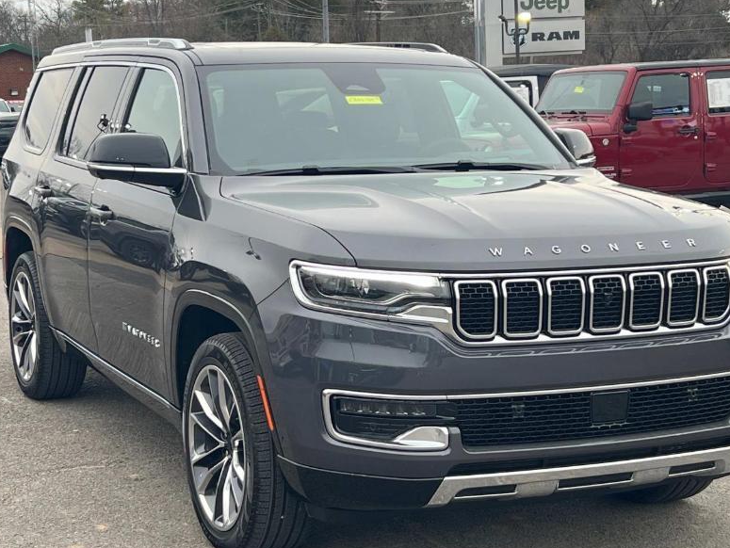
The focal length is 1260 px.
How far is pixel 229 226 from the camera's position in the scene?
4462 mm

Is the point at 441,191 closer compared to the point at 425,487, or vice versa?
the point at 425,487

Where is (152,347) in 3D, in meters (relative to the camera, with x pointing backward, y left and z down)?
(-5.08, 0.86, 0.30)

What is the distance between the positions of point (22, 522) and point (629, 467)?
2.37 m

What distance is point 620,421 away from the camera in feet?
13.1

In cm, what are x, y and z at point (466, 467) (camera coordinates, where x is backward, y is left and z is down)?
(-389, -31, 60)

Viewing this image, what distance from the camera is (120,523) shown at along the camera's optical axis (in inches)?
191

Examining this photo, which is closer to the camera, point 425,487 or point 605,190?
point 425,487

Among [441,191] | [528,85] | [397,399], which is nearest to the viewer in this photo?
[397,399]

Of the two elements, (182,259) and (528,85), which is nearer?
(182,259)

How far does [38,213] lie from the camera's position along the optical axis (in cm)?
652

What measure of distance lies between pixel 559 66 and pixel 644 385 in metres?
20.4

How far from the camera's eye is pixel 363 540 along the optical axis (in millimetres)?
4638

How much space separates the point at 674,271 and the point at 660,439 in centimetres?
54

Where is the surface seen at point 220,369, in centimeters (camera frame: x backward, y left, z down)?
(-438, 50, 33)

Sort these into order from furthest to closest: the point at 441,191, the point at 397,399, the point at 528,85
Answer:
the point at 528,85 → the point at 441,191 → the point at 397,399

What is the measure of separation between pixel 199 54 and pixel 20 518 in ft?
6.80

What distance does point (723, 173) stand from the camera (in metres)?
14.3

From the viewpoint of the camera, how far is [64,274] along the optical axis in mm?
6186

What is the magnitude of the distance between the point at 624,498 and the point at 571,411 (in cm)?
131

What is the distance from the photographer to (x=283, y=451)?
404cm

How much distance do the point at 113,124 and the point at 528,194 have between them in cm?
225

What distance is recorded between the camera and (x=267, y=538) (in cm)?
429
